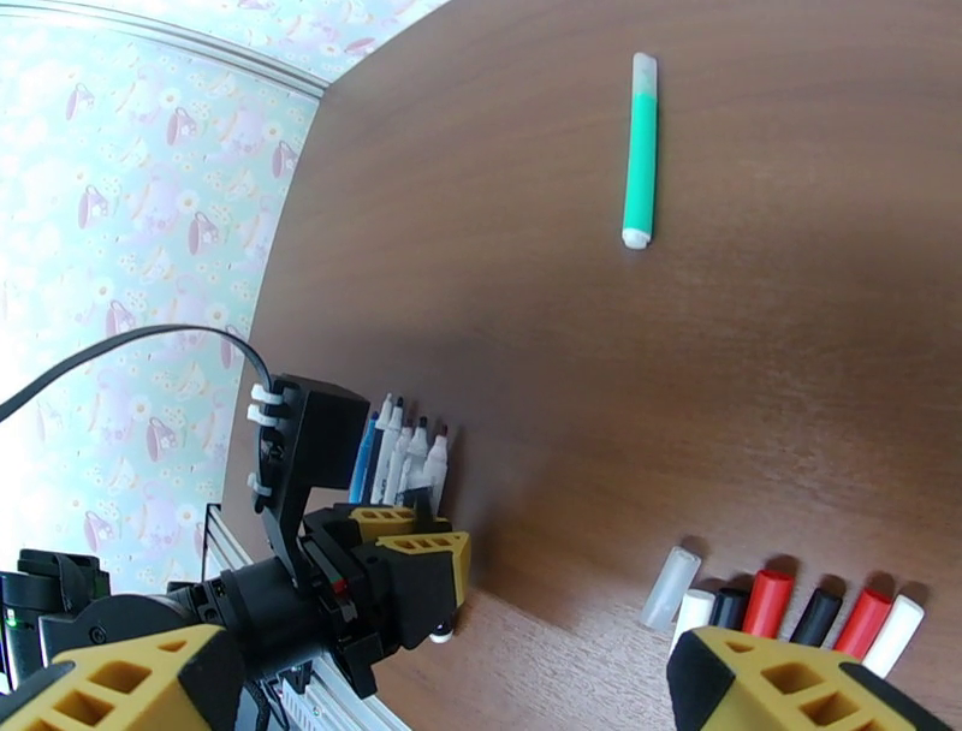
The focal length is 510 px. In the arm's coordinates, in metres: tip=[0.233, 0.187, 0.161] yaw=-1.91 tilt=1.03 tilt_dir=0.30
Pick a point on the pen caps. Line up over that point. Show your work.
Pen caps: pixel (782, 608)
Where the gripper would land: (719, 581)
Gap right in the picture ≈ 0.032 m
Gap up in the picture ≈ -0.013 m
Picture right, in the arm's axes = (cos(yaw), sin(yaw)) = (cos(-1.91), sin(-1.91)) = (-0.333, -0.943)
Picture up, in the arm's axes = (-sin(yaw), cos(yaw)) = (0.943, -0.333)
Move = gap right × picture right + gap up × picture up = 0.032 × (-0.333, -0.943) + (-0.013) × (0.943, -0.333) = (-0.023, -0.026) m
Goal = tip + move = (0.233, 0.187) + (-0.023, -0.026) = (0.210, 0.161) m
Distance to move = √((-0.023)² + (-0.026)²) = 0.035 m
Lined up already (within 0.02 m)? 0.035 ≥ 0.02, so no
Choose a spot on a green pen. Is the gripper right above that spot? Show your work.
Green pen: pixel (641, 152)
Where the gripper would land: (719, 581)
Gap right in the picture ≈ 0.003 m
Gap up in the picture ≈ 0.217 m
Picture right, in the arm's axes = (cos(yaw), sin(yaw)) = (cos(-1.91), sin(-1.91)) = (-0.333, -0.943)
Picture up, in the arm's axes = (-sin(yaw), cos(yaw)) = (0.943, -0.333)
Move = gap right × picture right + gap up × picture up = 0.003 × (-0.333, -0.943) + 0.217 × (0.943, -0.333) = (0.204, -0.075) m
Goal = tip + move = (0.233, 0.187) + (0.204, -0.075) = (0.437, 0.112) m
Distance to move = √(0.204² + (-0.075)²) = 0.217 m
Lined up (within 0.02 m)? 0.217 ≥ 0.02, so no
